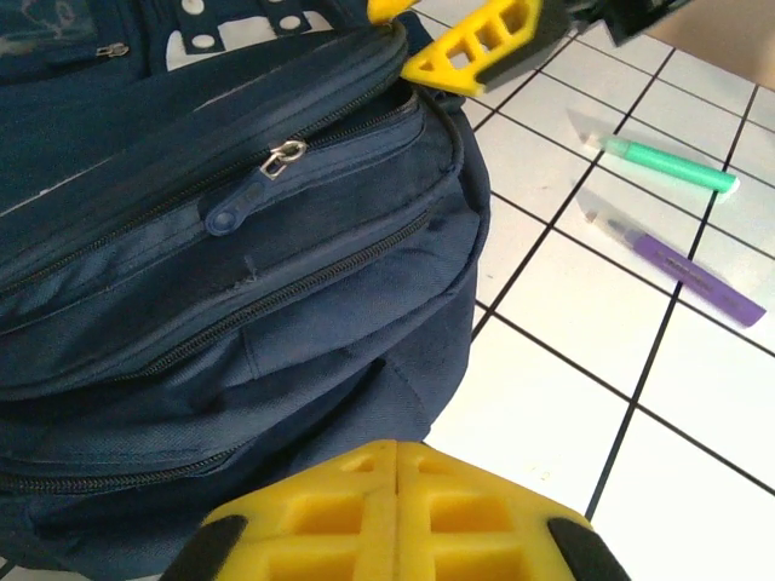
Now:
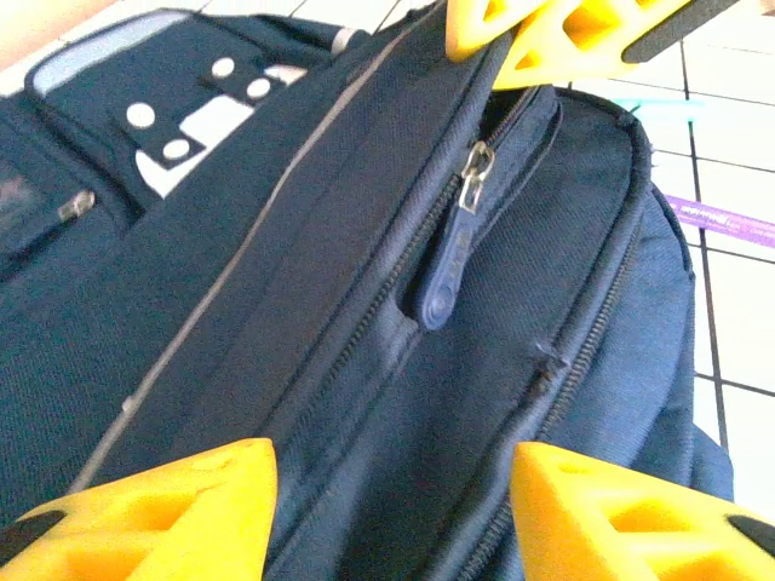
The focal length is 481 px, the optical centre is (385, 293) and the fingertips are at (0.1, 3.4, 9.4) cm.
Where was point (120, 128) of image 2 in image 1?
[173, 7]
